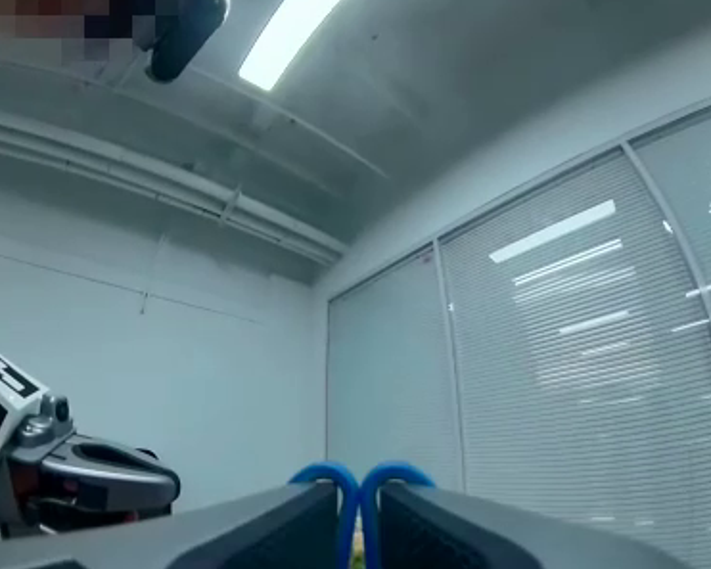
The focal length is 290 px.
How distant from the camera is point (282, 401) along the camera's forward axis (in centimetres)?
200.1

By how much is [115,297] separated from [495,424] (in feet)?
7.63

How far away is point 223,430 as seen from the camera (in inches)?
64.98

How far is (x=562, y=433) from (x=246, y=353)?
196.6cm

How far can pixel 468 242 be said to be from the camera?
59.72 inches

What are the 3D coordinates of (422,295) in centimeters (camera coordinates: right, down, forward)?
(38.6, 6.1, 164.9)

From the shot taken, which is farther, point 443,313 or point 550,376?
point 443,313

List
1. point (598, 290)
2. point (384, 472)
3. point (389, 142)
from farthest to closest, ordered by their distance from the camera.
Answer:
point (389, 142) → point (598, 290) → point (384, 472)

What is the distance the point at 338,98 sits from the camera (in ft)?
7.02

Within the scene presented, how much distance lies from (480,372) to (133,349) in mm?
2022

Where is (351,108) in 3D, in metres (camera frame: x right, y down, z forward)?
(-0.028, -1.408, 2.204)

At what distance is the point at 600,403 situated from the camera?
0.79 meters

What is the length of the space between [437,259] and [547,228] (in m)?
0.60

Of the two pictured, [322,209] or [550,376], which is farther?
[322,209]

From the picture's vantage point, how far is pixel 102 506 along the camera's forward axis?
12.0 cm

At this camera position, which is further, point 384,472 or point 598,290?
point 598,290

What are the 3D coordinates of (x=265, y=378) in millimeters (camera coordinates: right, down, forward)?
(-672, 681, 2003)

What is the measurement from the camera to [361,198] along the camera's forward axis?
8.151 ft

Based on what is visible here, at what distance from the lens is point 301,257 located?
2741 mm

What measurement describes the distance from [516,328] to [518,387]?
0.26 metres

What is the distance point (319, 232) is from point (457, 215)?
1.04 m

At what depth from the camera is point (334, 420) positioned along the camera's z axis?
186.9 cm

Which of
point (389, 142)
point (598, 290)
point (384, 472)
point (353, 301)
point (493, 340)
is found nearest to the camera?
point (384, 472)
